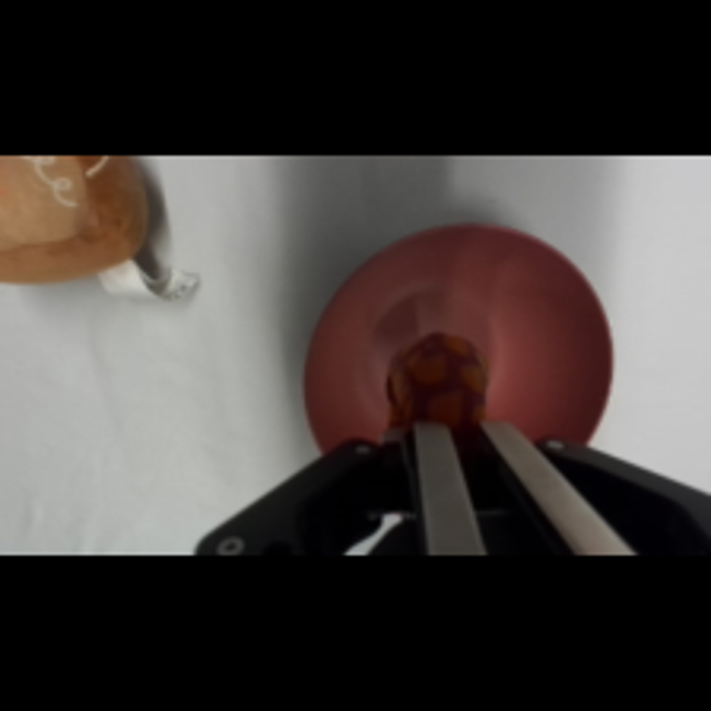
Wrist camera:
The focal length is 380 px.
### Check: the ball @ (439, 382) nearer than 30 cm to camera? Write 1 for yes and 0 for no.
1

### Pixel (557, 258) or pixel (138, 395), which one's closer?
pixel (557, 258)

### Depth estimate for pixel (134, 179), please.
around 20.2 cm

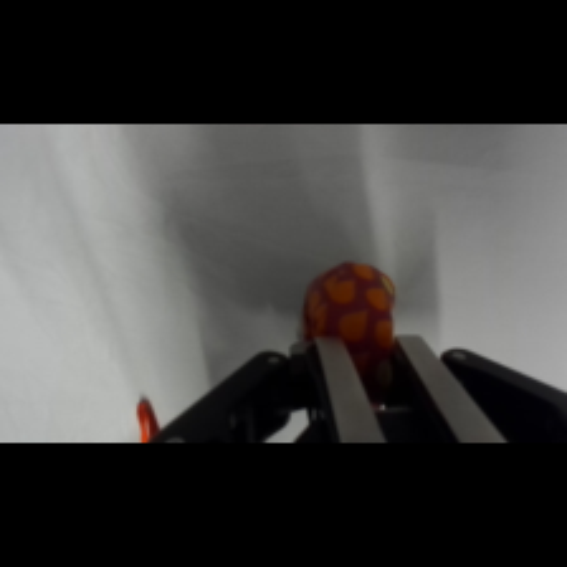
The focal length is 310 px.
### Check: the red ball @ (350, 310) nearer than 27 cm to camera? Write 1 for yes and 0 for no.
1

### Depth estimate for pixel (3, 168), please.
around 14.9 cm

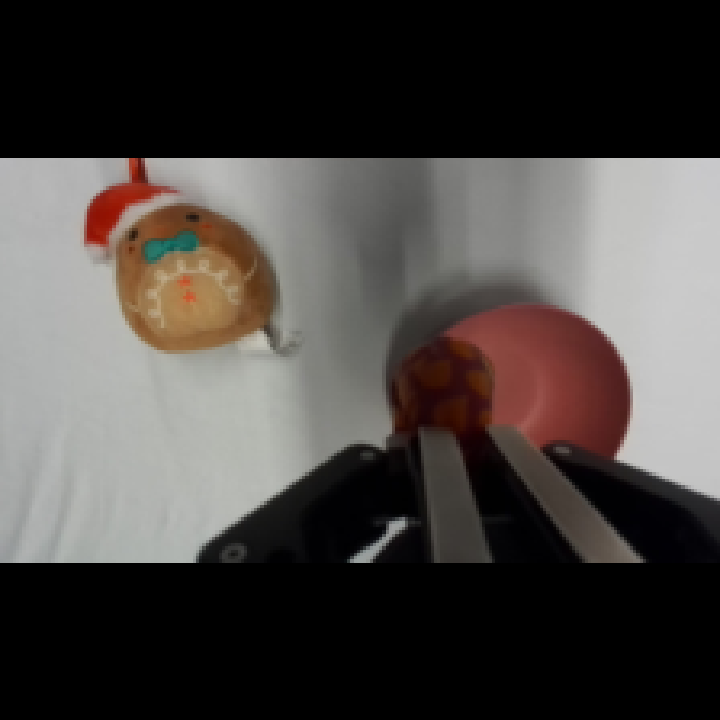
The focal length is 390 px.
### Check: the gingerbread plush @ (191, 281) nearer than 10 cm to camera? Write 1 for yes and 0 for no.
0

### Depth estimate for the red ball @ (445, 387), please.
around 12.6 cm

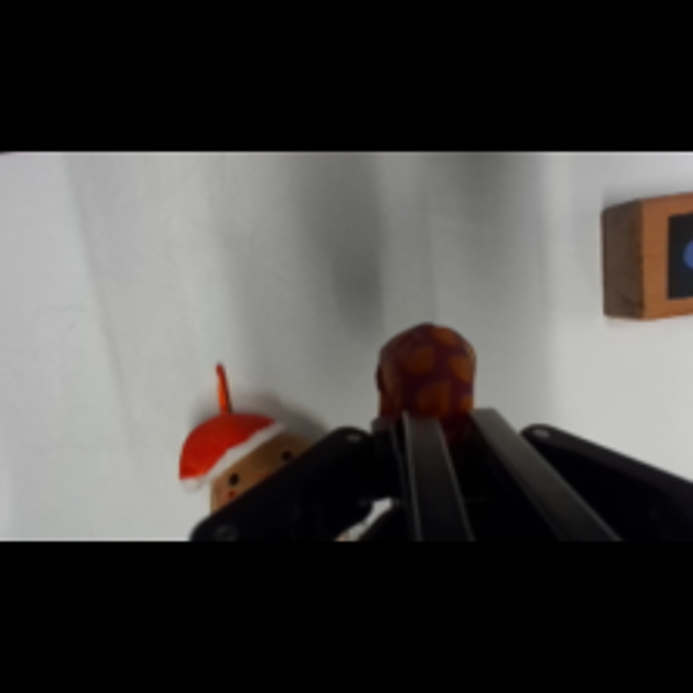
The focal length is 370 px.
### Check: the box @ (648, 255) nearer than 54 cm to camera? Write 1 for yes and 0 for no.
1

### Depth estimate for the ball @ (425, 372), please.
around 12.6 cm

